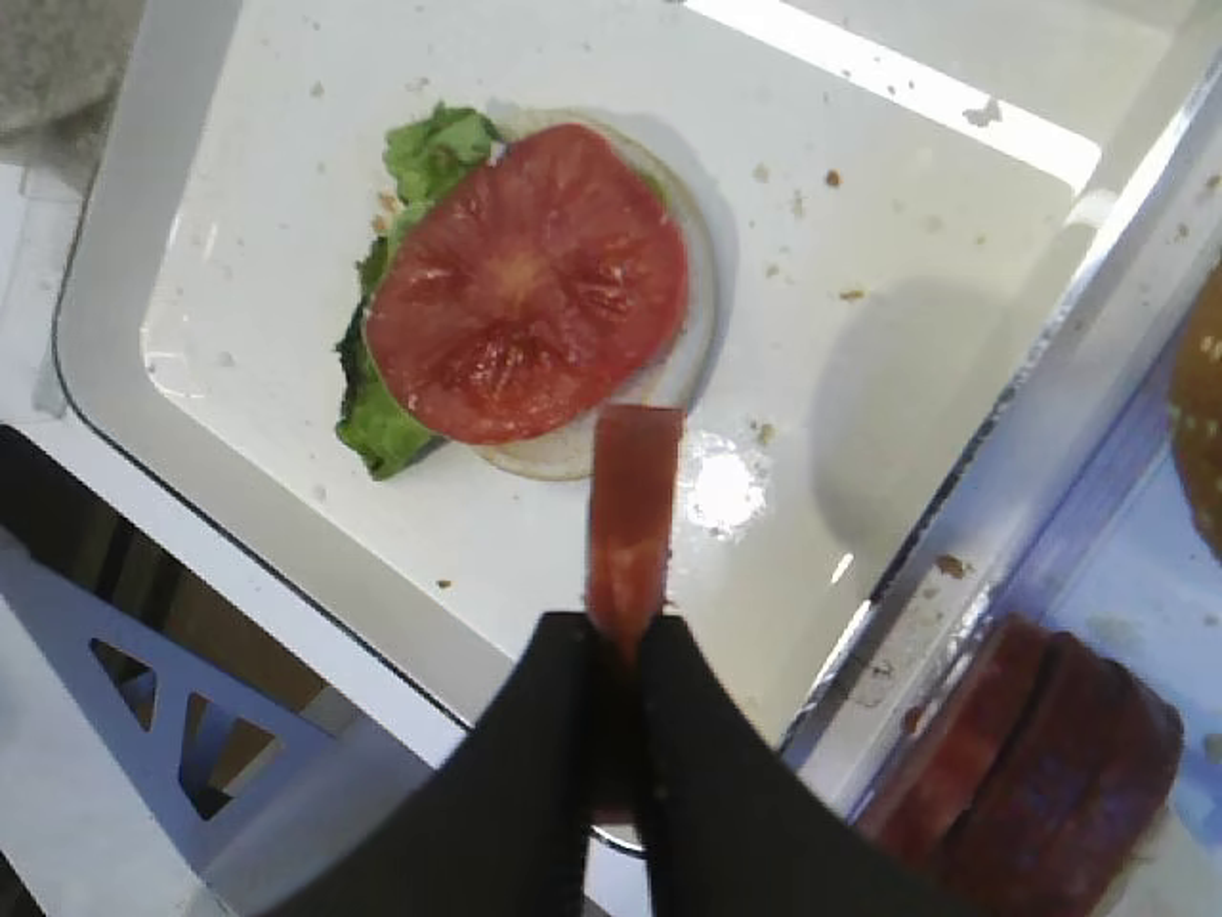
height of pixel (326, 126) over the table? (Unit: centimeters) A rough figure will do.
0 cm
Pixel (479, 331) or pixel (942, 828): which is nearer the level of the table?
pixel (479, 331)
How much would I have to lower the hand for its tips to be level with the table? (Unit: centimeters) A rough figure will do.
12 cm
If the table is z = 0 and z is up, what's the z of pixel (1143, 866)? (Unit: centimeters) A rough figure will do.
5 cm
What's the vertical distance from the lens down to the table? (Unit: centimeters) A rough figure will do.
23 cm
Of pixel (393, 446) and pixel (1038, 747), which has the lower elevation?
pixel (393, 446)
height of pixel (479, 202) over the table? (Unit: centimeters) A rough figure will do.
3 cm
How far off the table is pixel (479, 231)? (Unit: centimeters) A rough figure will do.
3 cm
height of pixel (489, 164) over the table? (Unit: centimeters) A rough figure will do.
3 cm
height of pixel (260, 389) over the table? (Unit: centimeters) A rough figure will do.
0 cm
